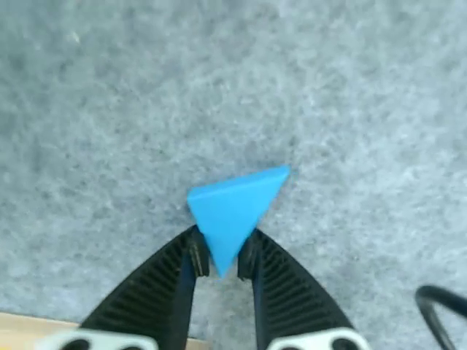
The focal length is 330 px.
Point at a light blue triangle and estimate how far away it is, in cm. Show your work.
Location: (234, 208)
Edges: (200, 186), (257, 223)
Apparent size = √((257 - 200)² + (223 - 186)²) = 68 px
Actual size ≈ 2.3 cm
Depth = focal length × actual size / apparent size = 330 × 2.3 / 68 = 11.2 cm
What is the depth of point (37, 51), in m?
0.098
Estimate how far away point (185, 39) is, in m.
0.095
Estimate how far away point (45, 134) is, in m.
0.107
